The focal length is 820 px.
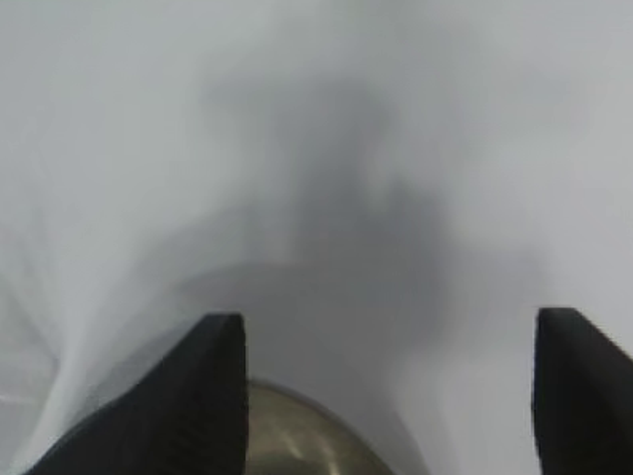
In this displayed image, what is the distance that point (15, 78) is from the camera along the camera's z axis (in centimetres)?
51.4

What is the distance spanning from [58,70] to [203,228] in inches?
6.19

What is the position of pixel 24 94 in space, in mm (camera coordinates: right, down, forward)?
(-176, -87, 507)

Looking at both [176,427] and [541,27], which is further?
[541,27]

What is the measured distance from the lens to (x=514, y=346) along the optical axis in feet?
1.14

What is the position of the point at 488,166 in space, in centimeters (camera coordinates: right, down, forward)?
(8.1, -3.3, 37.8)

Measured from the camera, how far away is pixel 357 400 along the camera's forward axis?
0.37 m

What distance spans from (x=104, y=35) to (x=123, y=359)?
0.657ft

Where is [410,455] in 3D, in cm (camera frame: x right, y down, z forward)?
(4.0, 9.1, 35.2)

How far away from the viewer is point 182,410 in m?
0.09

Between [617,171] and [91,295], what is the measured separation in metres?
0.27

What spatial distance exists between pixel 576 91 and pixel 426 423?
166 millimetres

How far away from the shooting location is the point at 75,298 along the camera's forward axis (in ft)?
1.46

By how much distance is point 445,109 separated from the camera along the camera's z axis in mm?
395

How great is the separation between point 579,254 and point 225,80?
216 mm

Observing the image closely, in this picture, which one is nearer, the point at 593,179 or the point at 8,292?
the point at 593,179

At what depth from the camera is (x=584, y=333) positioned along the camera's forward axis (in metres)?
0.11

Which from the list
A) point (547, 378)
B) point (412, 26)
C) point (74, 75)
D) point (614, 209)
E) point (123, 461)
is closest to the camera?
point (123, 461)

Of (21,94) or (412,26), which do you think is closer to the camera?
(412,26)

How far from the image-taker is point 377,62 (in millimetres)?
419

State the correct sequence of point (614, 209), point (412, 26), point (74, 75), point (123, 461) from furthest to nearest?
point (74, 75)
point (412, 26)
point (614, 209)
point (123, 461)

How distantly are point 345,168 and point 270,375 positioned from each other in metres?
0.11

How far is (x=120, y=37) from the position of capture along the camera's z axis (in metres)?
0.49
